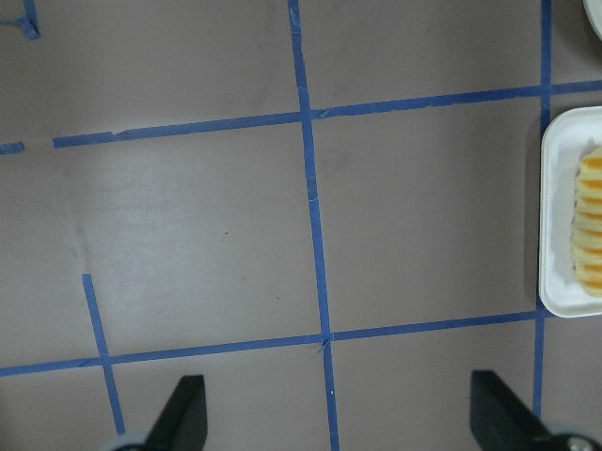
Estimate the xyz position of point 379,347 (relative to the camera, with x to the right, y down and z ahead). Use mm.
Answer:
(87, 135, 490)

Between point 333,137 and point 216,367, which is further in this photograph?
point 216,367

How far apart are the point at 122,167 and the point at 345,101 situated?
23.0 cm

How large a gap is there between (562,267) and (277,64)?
368mm

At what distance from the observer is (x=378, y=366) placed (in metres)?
0.50

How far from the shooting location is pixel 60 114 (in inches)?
16.58

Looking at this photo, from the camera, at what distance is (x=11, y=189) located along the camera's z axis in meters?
0.43

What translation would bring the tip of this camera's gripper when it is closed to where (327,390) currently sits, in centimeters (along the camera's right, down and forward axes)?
(1.7, 13.0, 34.1)

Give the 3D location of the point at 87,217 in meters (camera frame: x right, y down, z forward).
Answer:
(-0.218, -0.010, 0.444)

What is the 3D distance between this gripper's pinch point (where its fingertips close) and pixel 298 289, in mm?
312

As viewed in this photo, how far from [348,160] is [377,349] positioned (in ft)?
0.70

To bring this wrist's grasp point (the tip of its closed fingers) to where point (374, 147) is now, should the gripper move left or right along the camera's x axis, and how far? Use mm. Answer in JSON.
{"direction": "right", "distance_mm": 61}

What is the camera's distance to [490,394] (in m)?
0.13

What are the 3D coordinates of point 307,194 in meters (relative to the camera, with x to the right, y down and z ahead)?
(0.005, -0.034, 0.447)

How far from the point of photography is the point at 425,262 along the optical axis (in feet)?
1.54

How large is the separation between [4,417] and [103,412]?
11.2 centimetres

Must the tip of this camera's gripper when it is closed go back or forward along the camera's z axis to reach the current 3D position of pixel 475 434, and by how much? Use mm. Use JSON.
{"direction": "back", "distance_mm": 18}

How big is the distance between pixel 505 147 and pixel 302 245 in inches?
9.05

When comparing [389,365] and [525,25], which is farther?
[389,365]

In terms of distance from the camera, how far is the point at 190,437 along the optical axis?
127mm

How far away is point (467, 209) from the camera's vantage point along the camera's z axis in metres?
0.46

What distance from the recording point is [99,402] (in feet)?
1.62

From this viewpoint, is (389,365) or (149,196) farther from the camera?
(389,365)

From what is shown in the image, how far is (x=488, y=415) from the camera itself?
5.17 inches

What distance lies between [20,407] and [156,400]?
6.05 inches
